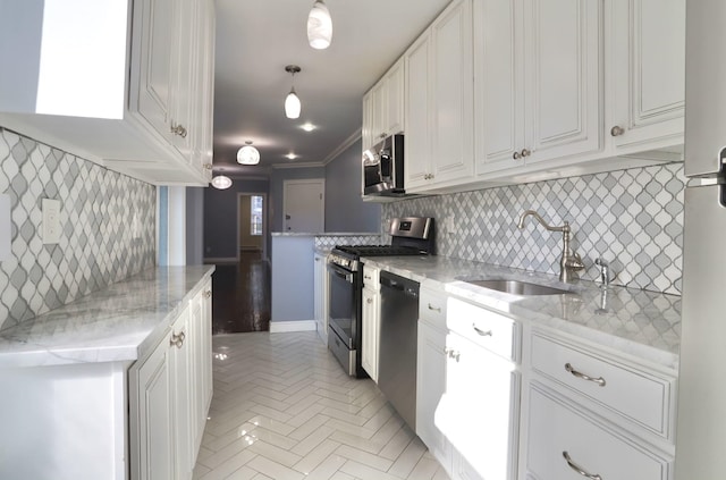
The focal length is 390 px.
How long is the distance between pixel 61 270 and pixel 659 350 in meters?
1.59

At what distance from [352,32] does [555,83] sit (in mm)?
1428

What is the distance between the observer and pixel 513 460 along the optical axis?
1256mm

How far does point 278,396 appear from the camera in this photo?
262 centimetres

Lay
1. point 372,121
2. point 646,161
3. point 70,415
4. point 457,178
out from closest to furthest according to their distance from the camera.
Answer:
point 70,415, point 646,161, point 457,178, point 372,121

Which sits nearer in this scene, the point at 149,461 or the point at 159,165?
the point at 149,461

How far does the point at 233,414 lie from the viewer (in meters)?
2.34

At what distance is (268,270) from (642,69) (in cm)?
853

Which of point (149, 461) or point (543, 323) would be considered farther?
point (543, 323)

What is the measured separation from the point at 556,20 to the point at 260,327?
388 cm

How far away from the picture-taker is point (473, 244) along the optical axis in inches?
98.2

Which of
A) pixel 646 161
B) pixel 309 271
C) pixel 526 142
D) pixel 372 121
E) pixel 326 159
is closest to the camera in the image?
pixel 646 161

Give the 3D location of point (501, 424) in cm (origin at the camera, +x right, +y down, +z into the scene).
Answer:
(46, 62, 132)

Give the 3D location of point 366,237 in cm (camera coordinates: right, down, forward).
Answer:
(4, -2, 417)

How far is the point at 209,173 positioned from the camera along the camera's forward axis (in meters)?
2.42

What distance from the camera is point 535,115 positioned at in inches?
61.9

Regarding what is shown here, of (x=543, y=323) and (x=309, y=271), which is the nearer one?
(x=543, y=323)

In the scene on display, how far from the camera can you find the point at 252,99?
3854 millimetres

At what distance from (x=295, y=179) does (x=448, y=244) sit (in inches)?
240

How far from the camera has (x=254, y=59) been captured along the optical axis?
2859mm

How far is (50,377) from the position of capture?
2.59 feet

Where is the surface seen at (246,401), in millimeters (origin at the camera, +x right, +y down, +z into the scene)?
(-747, 1035, 2533)

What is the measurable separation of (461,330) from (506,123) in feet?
3.03
